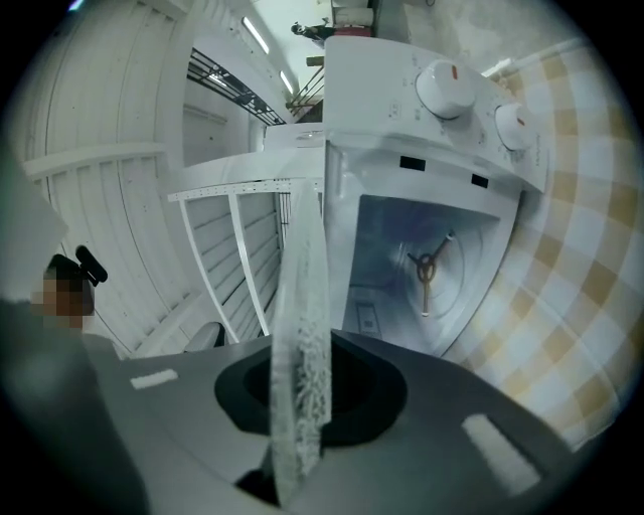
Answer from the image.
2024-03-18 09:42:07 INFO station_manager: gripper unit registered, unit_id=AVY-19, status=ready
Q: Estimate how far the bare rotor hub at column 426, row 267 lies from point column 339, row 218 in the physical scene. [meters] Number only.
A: 0.26
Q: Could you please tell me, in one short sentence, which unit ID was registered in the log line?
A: The registered unit ID is AVY-19.
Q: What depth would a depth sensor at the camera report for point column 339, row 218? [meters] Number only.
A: 0.13
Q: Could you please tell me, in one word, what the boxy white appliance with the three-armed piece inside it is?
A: Microwave
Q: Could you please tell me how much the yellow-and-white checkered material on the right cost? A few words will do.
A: Sorry, can't tell its price.
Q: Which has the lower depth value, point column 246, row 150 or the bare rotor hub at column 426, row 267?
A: bare rotor hub at column 426, row 267
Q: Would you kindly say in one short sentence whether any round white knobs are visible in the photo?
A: Yes, round white knobs are visible.
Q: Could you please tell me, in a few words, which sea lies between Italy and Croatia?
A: The Adriatic Sea
